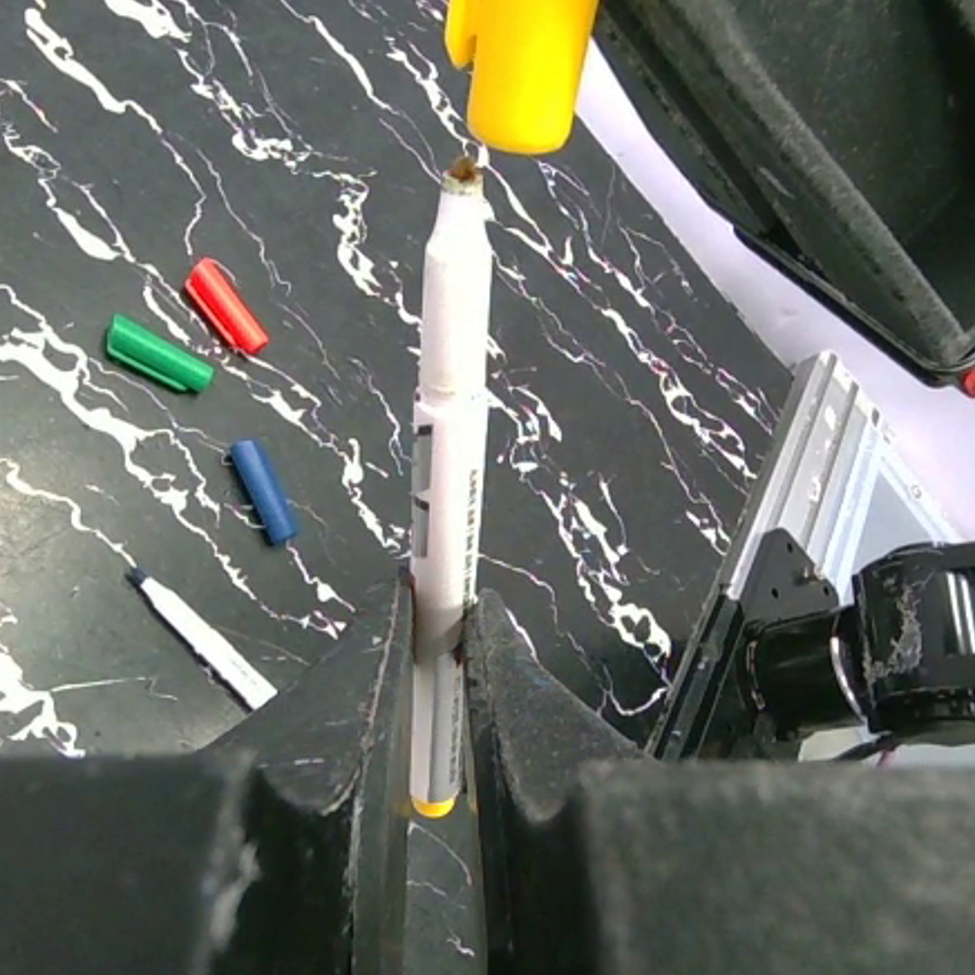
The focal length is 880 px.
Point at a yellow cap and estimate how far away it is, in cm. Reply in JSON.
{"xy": [522, 10], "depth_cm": 8.1}
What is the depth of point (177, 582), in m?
0.32
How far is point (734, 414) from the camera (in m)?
0.57
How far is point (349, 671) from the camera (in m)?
0.10
